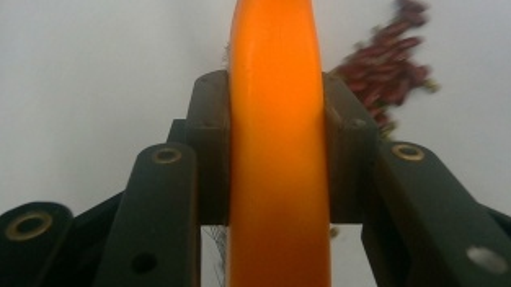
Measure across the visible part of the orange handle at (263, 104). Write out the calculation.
Physical size ≈ 1.9 cm
Endpoints: (231, 104), (322, 104)
Size in pixels = 322 - 231 = 91 px
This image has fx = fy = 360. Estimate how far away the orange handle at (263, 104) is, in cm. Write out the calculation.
Depth = focal length * physical size / size in pixels = 360 * 1.9 / 91 = 7.5 cm
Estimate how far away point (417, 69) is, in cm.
19.0
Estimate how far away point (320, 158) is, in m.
0.073
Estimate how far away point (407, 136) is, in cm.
18.1
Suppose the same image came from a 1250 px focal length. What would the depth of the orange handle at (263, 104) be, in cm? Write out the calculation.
Depth = focal length * physical size / size in pixels = 1250 * 1.9 / 91 = 26.1 cm
